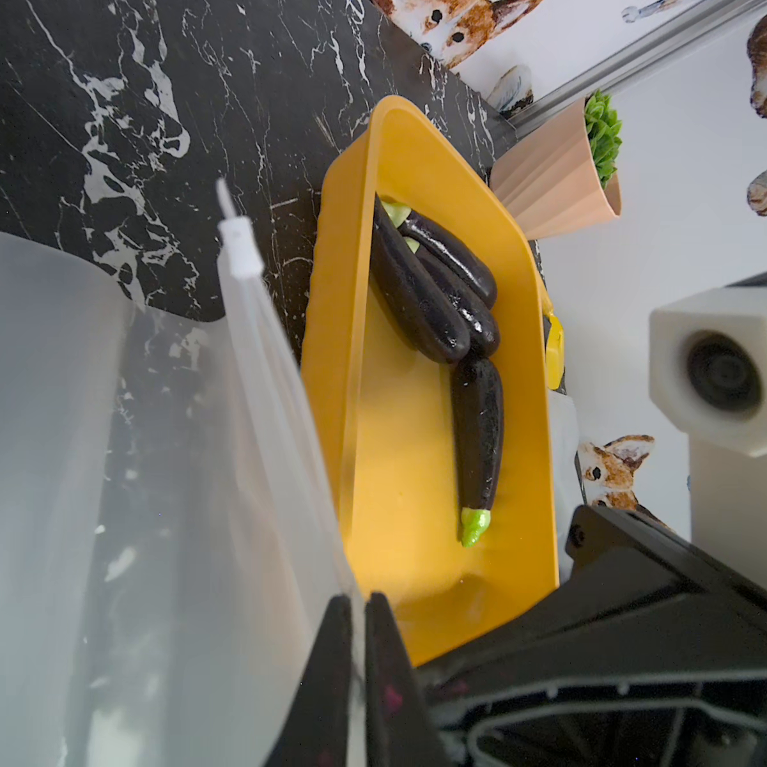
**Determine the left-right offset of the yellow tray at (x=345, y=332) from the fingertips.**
0.3 inches to the left.

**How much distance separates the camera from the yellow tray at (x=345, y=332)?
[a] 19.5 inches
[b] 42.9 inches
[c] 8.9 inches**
[c] 8.9 inches

